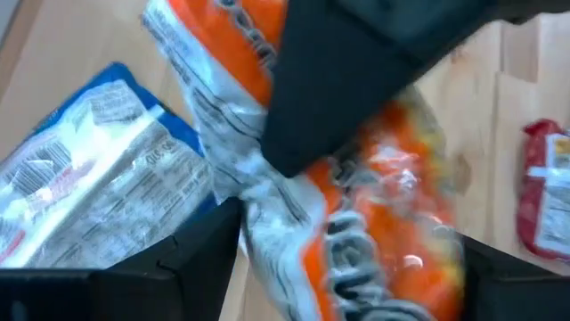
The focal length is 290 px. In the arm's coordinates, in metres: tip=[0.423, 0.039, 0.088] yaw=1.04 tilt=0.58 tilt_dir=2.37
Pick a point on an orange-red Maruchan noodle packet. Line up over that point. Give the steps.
Orange-red Maruchan noodle packet: at (383, 205)
Spot straight below the gripper: (313, 213)
Error right in the image ~ 0.006 m
Error up in the image ~ 0.000 m
Image right, in the arm's axes = (cos(yaw), sin(yaw)) = (cos(1.04), sin(1.04)) = (0.506, 0.862)
Image up, in the arm's axes = (-sin(yaw), cos(yaw)) = (-0.862, 0.506)
Move = error right * image right + error up * image up = 0.006 * (0.506, 0.862) + 0.000 * (-0.862, 0.506) = (0.003, 0.005) m
New position = tip + move = (0.423, 0.039) + (0.003, 0.005) = (0.426, 0.044) m
Length of the move = sqrt(0.003**2 + 0.005**2) = 0.006 m
Lined up before moving (within 0.02 m)? 0.006 < 0.02, so yes
